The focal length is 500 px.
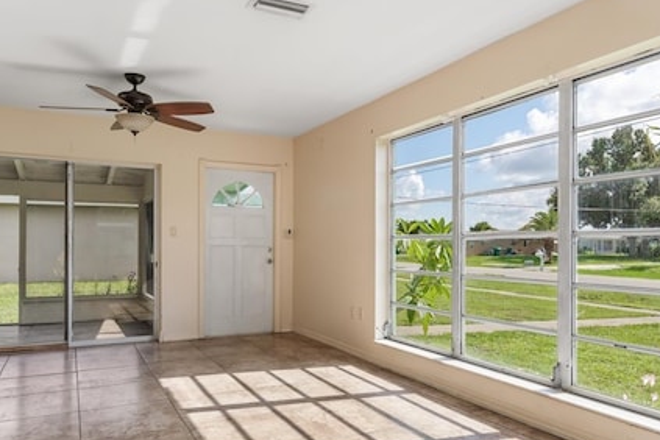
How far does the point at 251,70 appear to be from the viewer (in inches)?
172

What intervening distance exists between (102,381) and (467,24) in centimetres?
404

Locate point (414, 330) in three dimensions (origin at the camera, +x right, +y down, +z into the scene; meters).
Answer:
(0.81, 1.07, 4.83)

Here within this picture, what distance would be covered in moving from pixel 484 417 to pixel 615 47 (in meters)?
2.46

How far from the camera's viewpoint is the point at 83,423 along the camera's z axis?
324 centimetres

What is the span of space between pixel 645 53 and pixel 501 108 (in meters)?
1.11

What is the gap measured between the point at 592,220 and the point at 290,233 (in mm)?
4279

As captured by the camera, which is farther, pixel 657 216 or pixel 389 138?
pixel 389 138

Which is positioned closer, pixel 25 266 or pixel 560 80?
pixel 560 80

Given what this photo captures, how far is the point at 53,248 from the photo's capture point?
5.95 m

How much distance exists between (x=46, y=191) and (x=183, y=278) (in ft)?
6.23

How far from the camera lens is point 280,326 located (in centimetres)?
677

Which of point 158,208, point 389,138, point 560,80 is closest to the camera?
point 560,80

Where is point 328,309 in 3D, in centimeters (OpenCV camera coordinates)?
(-2, 107, 595)

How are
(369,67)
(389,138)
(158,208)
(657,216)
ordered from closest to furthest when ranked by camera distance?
(657,216) < (369,67) < (389,138) < (158,208)

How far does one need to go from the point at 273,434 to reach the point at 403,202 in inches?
104

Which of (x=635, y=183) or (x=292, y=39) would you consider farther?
(x=292, y=39)

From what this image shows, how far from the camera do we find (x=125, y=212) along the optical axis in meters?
6.31

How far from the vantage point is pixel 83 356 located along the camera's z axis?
5267 millimetres

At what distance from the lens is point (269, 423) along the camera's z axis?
3.28 m

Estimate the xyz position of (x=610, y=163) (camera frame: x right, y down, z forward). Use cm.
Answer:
(172, -35, 314)

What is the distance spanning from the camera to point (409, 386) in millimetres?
4172

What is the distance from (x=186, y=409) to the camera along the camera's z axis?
3531 millimetres
